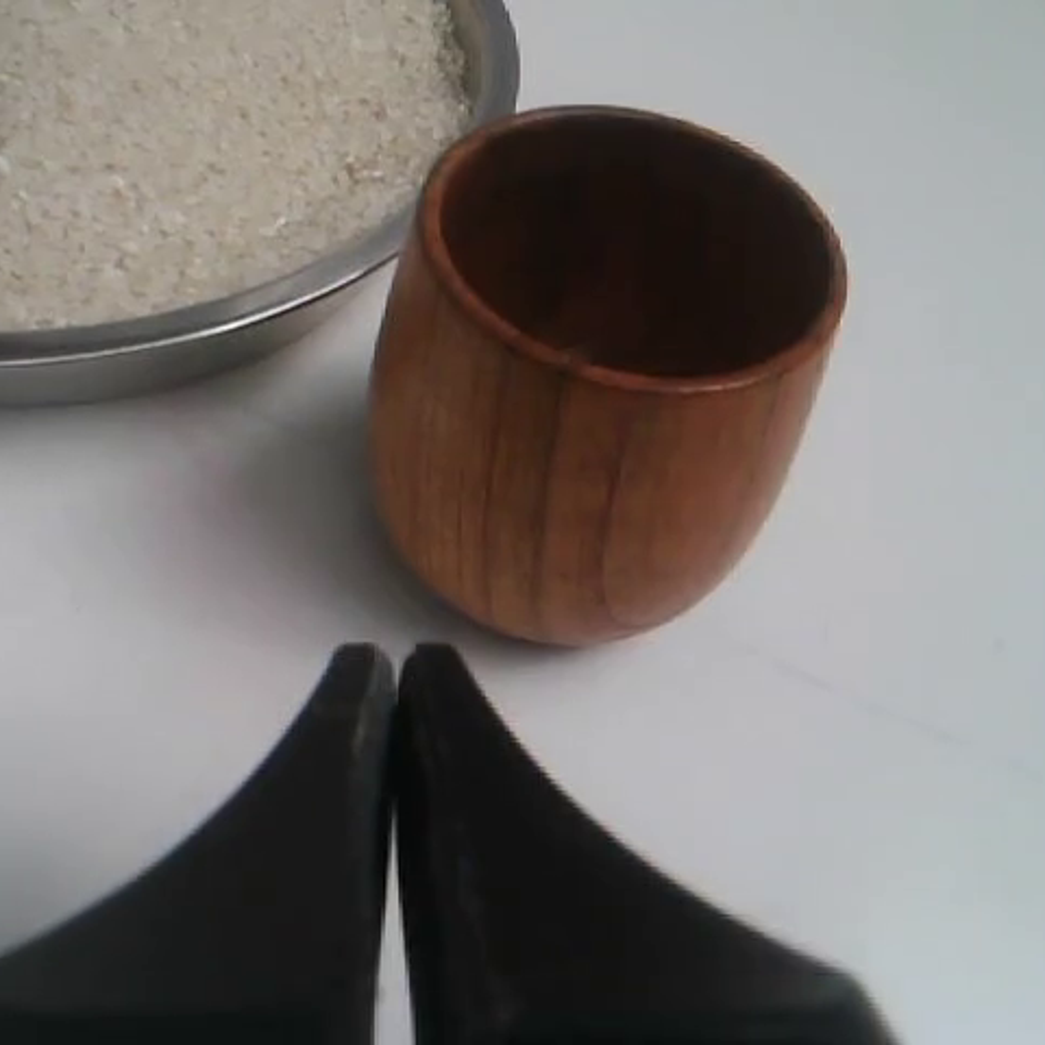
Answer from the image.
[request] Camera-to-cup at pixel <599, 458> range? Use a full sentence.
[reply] Relative to the camera, the cup at pixel <599, 458> sits at a depth of 15.5cm.
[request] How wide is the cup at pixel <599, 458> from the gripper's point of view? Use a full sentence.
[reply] A gripper closing on the cup at pixel <599, 458> needs an opening of about 6.8cm.
